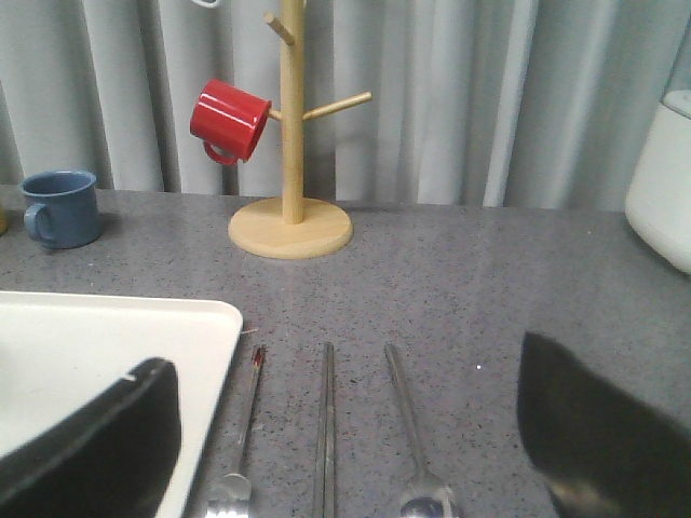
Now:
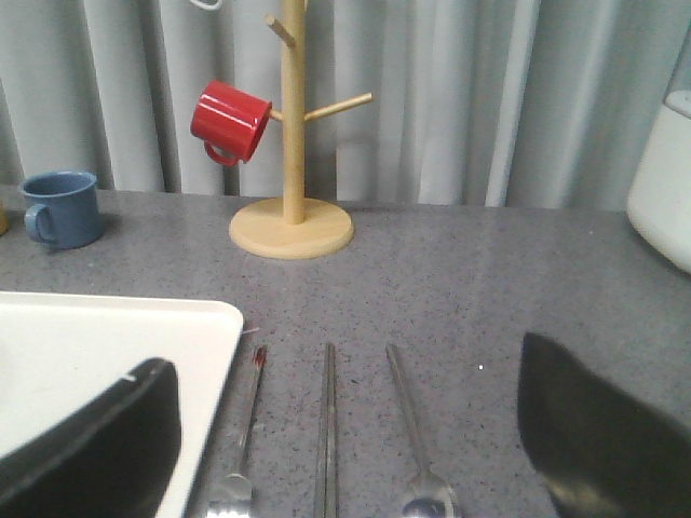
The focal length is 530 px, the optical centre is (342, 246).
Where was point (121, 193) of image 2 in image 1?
[120, 193]
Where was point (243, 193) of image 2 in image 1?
[242, 193]
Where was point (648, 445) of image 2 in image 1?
on the gripper
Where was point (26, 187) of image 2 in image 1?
[25, 186]
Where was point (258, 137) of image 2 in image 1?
[257, 136]
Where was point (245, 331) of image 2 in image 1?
[244, 331]
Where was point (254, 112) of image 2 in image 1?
[253, 111]
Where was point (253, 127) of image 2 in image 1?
[252, 127]
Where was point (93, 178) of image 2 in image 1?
[92, 178]
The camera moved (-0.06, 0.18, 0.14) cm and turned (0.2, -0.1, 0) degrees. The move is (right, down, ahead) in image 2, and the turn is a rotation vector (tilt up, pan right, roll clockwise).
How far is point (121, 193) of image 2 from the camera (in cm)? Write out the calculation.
Match in image 1: (120, 193)
Lens distortion: small
Corrected for the turn = (120, 193) rotated by (-0.2, 0.1, 0) degrees = (121, 195)
Disparity in y = 195 - 193 = 2 px, too small to triangulate
Estimated depth ~ 71.0 cm
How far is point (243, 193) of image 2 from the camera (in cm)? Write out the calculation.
Match in image 1: (242, 193)
Lens distortion: small
Corrected for the turn = (242, 193) rotated by (-0.2, 0.1, 0) degrees = (243, 195)
Disparity in y = 195 - 193 = 2 px, too small to triangulate
Estimated depth ~ 72.9 cm
